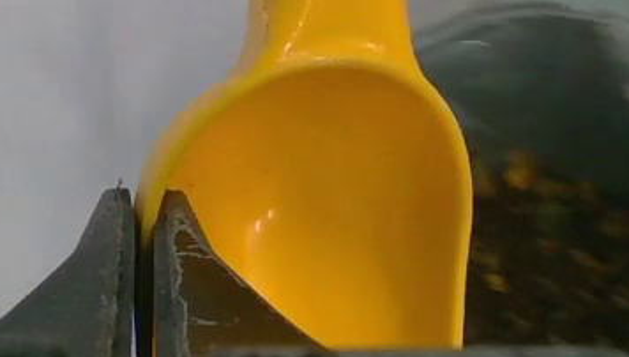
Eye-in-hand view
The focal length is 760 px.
Input: the depth at the spot at (113, 18)? I need it in centimetres. Reply in plain English.
Output: The range from the camera to the spot at (113, 18) is 53.6 centimeters.
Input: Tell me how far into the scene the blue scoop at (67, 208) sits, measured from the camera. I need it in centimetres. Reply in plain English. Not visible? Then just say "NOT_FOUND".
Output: NOT_FOUND
Input: What distance is the yellow plastic scoop at (325, 165) from the camera at? I need it in centimetres. Reply in plain English. Not visible? Then just say "NOT_FOUND".
Output: Relative to the camera, the yellow plastic scoop at (325, 165) sits at a depth of 14.4 centimeters.
Input: Find the depth of the spot at (403, 188). I need it in centimetres. Reply in plain English.
Output: The spot at (403, 188) lies at roughly 14.4 centimeters from the camera.
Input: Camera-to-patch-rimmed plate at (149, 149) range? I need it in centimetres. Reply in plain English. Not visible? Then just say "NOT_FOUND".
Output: NOT_FOUND
